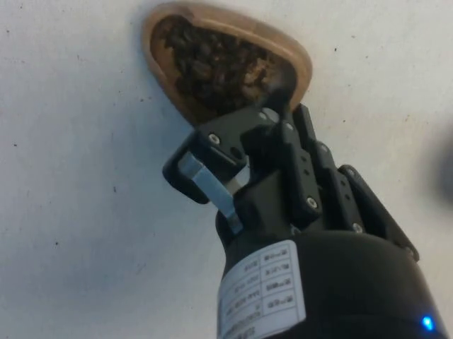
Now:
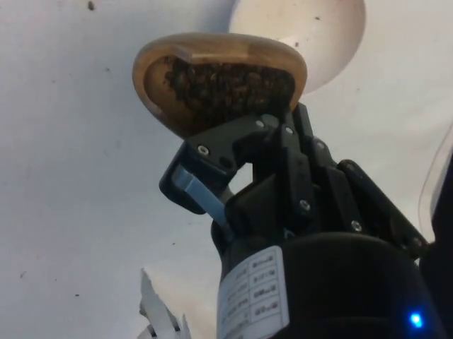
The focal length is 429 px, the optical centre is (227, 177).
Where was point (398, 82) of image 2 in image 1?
out of view
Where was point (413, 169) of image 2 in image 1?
out of view
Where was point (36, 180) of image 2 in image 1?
[145, 278]
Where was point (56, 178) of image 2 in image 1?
[170, 280]
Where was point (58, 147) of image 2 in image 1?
[190, 246]
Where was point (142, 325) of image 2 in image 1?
out of view
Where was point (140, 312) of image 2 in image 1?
out of view
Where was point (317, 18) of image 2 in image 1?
out of view
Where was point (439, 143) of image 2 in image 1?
out of view
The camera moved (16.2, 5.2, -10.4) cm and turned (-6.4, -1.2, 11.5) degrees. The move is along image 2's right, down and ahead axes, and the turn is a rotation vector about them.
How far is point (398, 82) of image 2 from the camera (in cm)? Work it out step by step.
Match in image 1: out of view, so can't triangulate
Depth by eye ≈ 47.4 cm
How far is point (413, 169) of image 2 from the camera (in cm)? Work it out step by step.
Match in image 1: out of view, so can't triangulate
Depth by eye ≈ 57.1 cm
